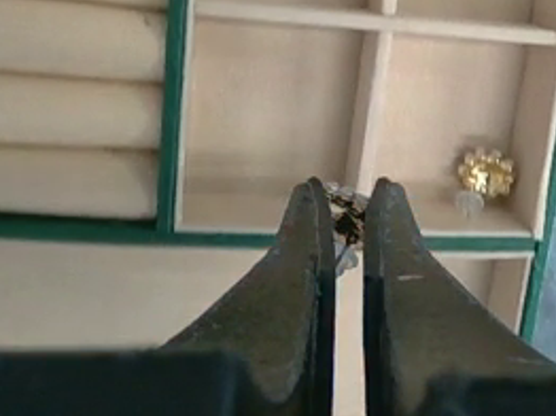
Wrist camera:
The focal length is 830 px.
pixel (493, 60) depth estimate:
192 mm
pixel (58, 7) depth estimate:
166 mm
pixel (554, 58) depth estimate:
177 mm
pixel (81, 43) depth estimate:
167 mm
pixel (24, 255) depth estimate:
199 mm
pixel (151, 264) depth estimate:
202 mm
